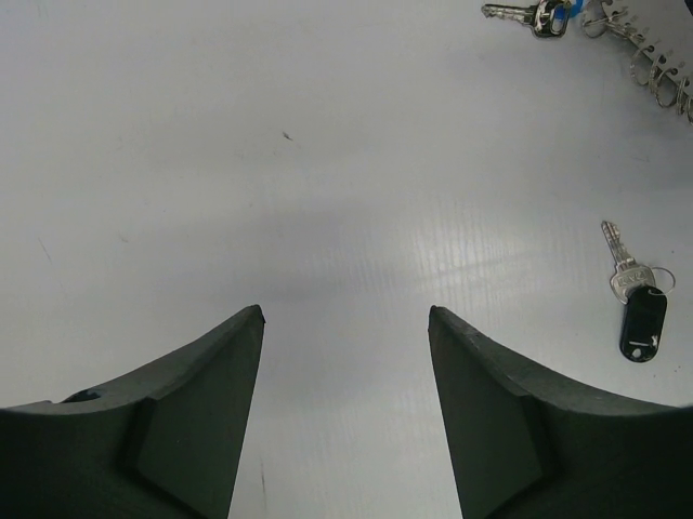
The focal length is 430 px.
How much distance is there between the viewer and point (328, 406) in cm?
27.6

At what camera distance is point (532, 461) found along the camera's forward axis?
66 mm

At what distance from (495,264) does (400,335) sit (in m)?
0.075

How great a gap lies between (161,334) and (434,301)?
182 millimetres

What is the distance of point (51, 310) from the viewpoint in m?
0.288

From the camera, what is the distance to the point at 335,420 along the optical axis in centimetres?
27.6

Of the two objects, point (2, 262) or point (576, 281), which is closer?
point (576, 281)

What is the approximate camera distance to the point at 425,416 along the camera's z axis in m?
0.272

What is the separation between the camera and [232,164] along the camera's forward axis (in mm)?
278

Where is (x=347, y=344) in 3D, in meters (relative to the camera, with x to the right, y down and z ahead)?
(-0.001, 0.050, 0.275)

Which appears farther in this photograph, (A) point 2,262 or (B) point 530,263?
(A) point 2,262

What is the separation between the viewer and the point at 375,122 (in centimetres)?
27.1

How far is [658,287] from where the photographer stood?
0.261 m

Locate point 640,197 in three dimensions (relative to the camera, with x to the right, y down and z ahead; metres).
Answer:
(0.180, -0.043, 0.260)

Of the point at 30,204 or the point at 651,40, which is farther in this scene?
the point at 30,204

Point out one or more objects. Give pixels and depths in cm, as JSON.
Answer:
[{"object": "black key", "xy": [641, 322], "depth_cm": 25.7}]

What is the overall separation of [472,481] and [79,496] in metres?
0.080

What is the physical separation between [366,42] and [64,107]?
0.682ft
